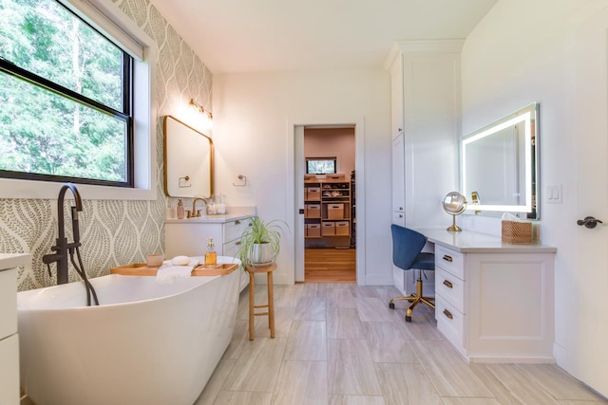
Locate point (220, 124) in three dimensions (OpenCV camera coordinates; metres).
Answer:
(-1.08, -1.02, 3.28)

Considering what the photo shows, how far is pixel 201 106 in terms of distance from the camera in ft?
9.46

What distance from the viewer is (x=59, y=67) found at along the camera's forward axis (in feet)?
4.80

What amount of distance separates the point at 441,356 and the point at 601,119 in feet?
5.33

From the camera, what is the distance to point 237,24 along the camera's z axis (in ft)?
7.75

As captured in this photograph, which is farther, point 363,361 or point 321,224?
point 321,224

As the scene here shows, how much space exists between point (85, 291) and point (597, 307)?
2735 millimetres

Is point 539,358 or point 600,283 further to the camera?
point 539,358

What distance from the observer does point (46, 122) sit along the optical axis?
55.1 inches

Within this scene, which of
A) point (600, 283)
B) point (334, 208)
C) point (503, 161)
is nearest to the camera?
point (600, 283)

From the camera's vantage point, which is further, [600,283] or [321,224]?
[321,224]

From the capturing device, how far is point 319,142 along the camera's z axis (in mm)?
5887

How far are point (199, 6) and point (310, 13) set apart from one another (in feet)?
3.12

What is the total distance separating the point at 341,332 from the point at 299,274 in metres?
1.36

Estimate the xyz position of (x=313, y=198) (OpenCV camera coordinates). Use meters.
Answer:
(0.20, -0.09, 5.71)

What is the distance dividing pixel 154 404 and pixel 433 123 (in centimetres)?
307

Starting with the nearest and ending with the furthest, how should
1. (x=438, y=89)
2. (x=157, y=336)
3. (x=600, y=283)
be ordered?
1. (x=157, y=336)
2. (x=600, y=283)
3. (x=438, y=89)

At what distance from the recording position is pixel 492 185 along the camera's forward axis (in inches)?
85.6

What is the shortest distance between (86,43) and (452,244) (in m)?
2.80

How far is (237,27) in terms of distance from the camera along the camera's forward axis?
2.41 m

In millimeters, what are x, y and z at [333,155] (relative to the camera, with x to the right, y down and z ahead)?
(696, -1105, 5855)

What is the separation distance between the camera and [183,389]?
3.78ft

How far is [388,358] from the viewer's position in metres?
1.64
